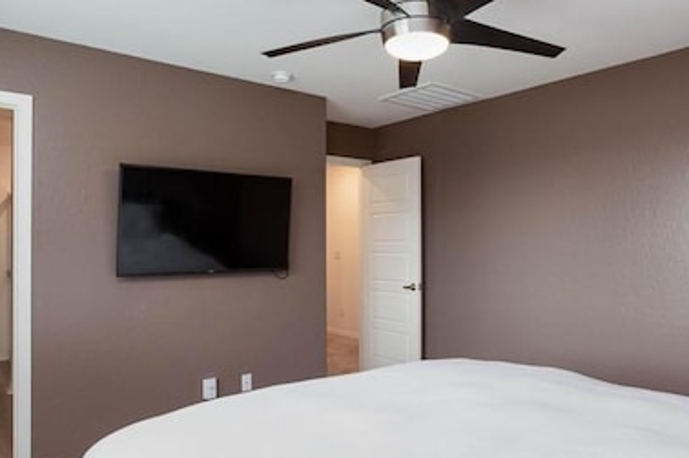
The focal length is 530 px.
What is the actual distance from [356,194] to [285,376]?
3.90m

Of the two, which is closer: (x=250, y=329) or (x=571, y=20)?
(x=571, y=20)

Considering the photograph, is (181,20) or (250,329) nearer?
(181,20)

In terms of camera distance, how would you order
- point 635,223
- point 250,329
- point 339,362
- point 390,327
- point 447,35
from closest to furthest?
point 447,35 < point 635,223 < point 250,329 < point 390,327 < point 339,362

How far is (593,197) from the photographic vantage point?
11.4ft

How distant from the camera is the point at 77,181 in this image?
3.22 m

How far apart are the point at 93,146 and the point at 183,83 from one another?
2.32 ft

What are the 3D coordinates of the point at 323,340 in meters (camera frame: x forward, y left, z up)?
(4.13, 0.15, -0.87)

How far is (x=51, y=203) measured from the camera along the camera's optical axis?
3.14 metres

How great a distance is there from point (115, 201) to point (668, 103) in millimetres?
3421

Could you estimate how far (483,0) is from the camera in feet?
6.04

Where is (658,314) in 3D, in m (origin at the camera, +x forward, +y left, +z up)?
(3.10, -1.95, -0.53)

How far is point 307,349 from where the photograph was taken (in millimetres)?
4058

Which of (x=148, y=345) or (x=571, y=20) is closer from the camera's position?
(x=571, y=20)

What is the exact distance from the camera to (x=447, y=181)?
449 centimetres

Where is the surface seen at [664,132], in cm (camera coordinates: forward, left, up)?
(312, -198, 59)

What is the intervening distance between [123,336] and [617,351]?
312 cm

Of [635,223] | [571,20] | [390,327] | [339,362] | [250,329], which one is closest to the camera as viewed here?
[571,20]

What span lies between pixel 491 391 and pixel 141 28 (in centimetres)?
257

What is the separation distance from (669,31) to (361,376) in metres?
2.50

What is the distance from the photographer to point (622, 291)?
329 cm

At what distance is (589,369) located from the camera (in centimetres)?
342

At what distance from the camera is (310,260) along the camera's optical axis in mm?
4157
